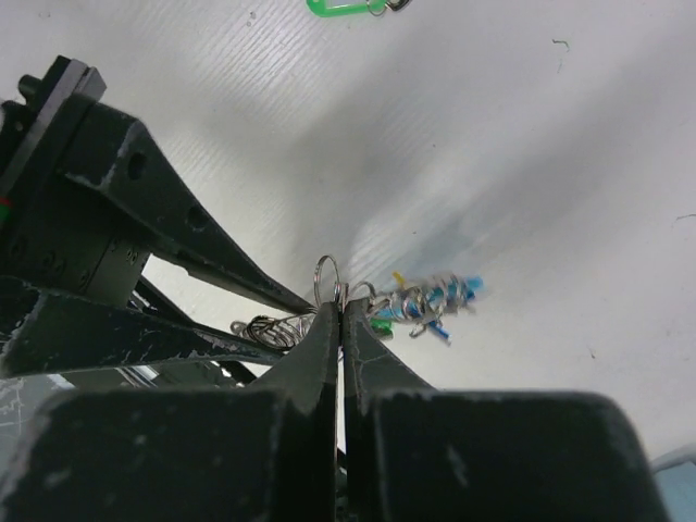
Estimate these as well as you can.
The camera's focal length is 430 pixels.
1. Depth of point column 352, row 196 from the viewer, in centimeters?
Approx. 28.0 cm.
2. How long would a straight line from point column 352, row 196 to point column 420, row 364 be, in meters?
Approx. 0.138 m.
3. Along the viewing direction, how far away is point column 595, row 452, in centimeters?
Approx. 3.1 cm.
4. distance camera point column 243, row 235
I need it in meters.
Approx. 0.299 m.
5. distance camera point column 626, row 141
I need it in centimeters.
Approx. 25.1 cm.
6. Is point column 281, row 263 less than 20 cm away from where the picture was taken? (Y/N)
N.
